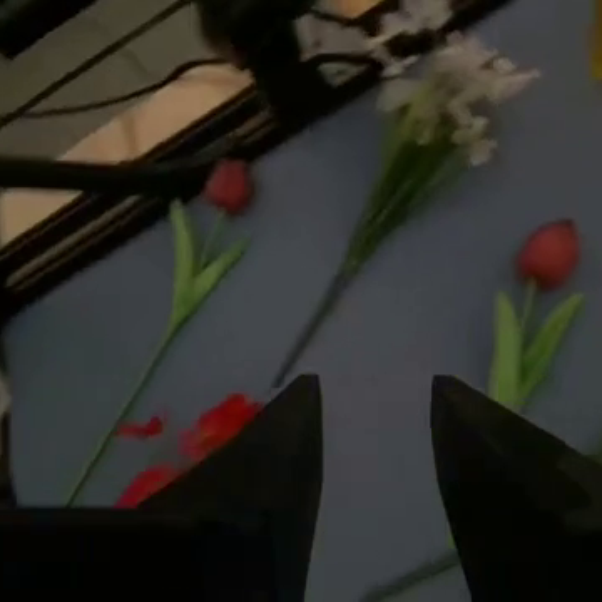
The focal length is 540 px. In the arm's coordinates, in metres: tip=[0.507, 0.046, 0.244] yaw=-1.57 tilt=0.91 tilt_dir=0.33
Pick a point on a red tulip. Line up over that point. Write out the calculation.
Red tulip: pixel (549, 256)
Where the gripper would land: (512, 522)
Gap right in the picture ≈ 0.047 m
Gap up in the picture ≈ 0.153 m
Picture right, in the arm's axes = (cos(yaw), sin(yaw)) = (cos(-1.57), sin(-1.57)) = (0.001, -1.000)
Picture up, in the arm's axes = (-sin(yaw), cos(yaw)) = (1.000, 0.001)
Move = gap right * picture right + gap up * picture up = 0.047 * (0.001, -1.000) + 0.153 * (1.000, 0.001) = (0.153, -0.047) m
Target = tip + move = (0.507, 0.046) + (0.153, -0.047) = (0.660, -0.001) m
Length of the move = sqrt(0.153^2 + (-0.047)^2) = 0.160 m
Already lined up (within 0.02 m)? 0.160 >= 0.02, so no
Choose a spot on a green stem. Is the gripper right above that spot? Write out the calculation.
Green stem: pixel (174, 328)
Where the gripper would land: (512, 522)
Gap right in the picture ≈ -0.243 m
Gap up in the picture ≈ 0.156 m
Picture right, in the arm's axes = (cos(yaw), sin(yaw)) = (cos(-1.57), sin(-1.57)) = (0.001, -1.000)
Picture up, in the arm's axes = (-sin(yaw), cos(yaw)) = (1.000, 0.001)
Move = gap right * picture right + gap up * picture up = -0.243 * (0.001, -1.000) + 0.156 * (1.000, 0.001) = (0.156, 0.243) m
Target = tip + move = (0.507, 0.046) + (0.156, 0.243) = (0.663, 0.289) m
Length of the move = sqrt(0.156^2 + 0.243^2) = 0.289 m
Lined up (within 0.02 m)? 0.289 >= 0.02, so no
